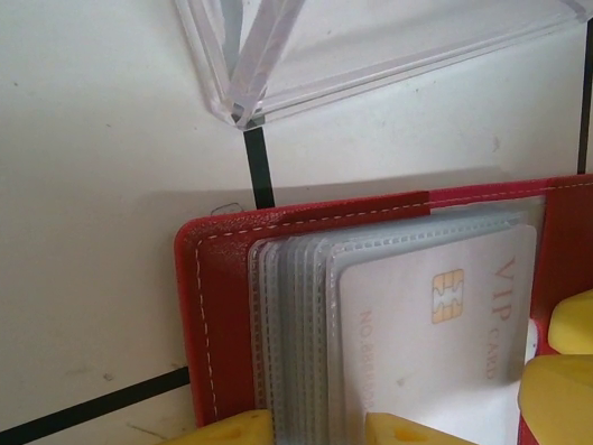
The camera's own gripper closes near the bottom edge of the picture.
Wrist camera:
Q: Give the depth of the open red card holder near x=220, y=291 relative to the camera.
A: The distance from the camera to the open red card holder near x=220, y=291 is 8 cm.
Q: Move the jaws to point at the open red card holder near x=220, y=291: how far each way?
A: Lining up the fingers on the open red card holder near x=220, y=291 means moving them 2 cm to the left and 3 cm up.
